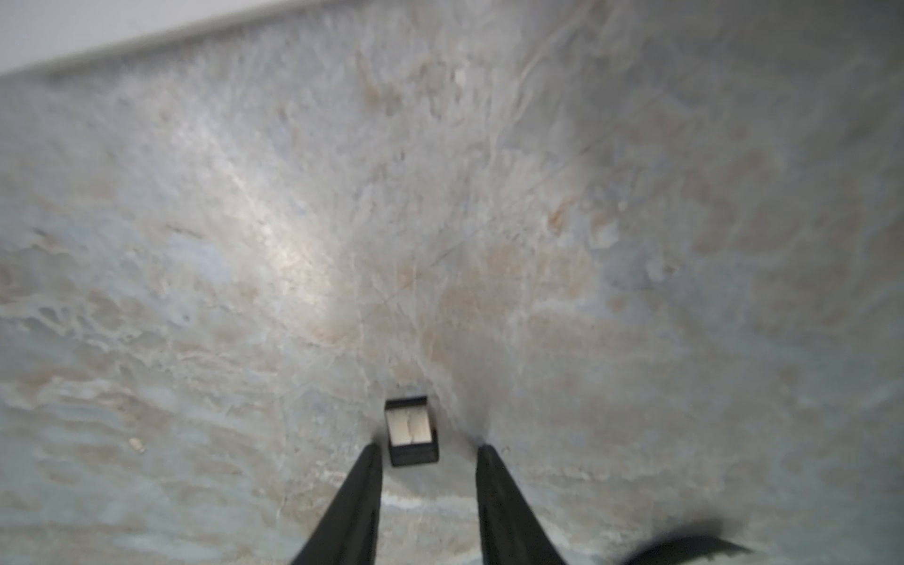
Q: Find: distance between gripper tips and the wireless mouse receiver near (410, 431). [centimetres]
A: 1.3 cm
